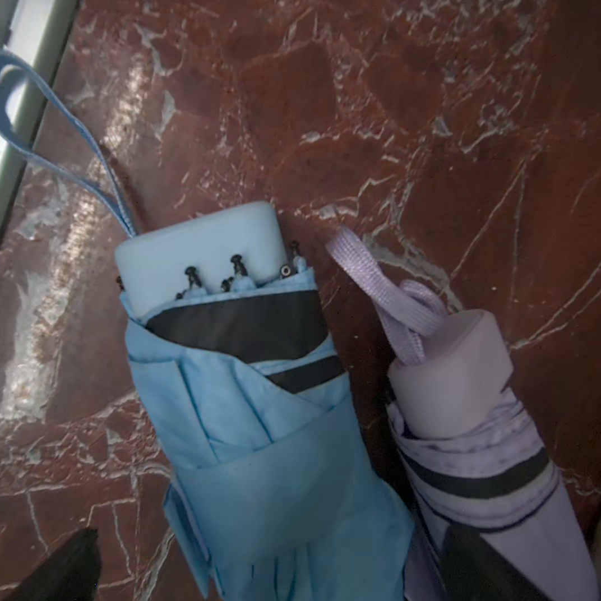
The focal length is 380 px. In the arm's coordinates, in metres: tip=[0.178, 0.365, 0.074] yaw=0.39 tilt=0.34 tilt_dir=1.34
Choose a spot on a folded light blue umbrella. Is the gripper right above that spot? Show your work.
Folded light blue umbrella: pixel (269, 466)
Where the gripper would land: (263, 503)
Offset right in the picture ≈ 0.002 m
Offset up in the picture ≈ 0.010 m
Picture right, in the arm's axes = (cos(yaw), sin(yaw)) = (cos(0.39), sin(0.39)) = (0.925, 0.380)
Picture up, in the arm's axes = (-sin(yaw), cos(yaw)) = (-0.380, 0.925)
Move = offset right · picture right + offset up · picture up = 0.002 · (0.925, 0.380) + 0.010 · (-0.380, 0.925) = (-0.002, 0.010) m
Goal = tip + move = (0.178, 0.365) + (-0.002, 0.010) = (0.176, 0.375) m
Distance to move = √((-0.002)² + 0.010²) = 0.010 m
Lined up (within 0.02 m)? 0.010 < 0.02, so yes
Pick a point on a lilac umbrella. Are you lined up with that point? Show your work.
Lilac umbrella: pixel (477, 454)
Where the gripper would land: (263, 503)
Offset right in the picture ≈ 0.070 m
Offset up in the picture ≈ 0.009 m
Picture right, in the arm's axes = (cos(yaw), sin(yaw)) = (cos(0.39), sin(0.39)) = (0.925, 0.380)
Picture up, in the arm's axes = (-sin(yaw), cos(yaw)) = (-0.380, 0.925)
Move = offset right · picture right + offset up · picture up = 0.070 · (0.925, 0.380) + 0.009 · (-0.380, 0.925) = (0.061, 0.035) m
Goal = tip + move = (0.178, 0.365) + (0.061, 0.035) = (0.239, 0.400) m
Distance to move = √(0.061² + 0.035²) = 0.070 m
Lined up (within 0.02 m)? 0.070 ≥ 0.02, so no
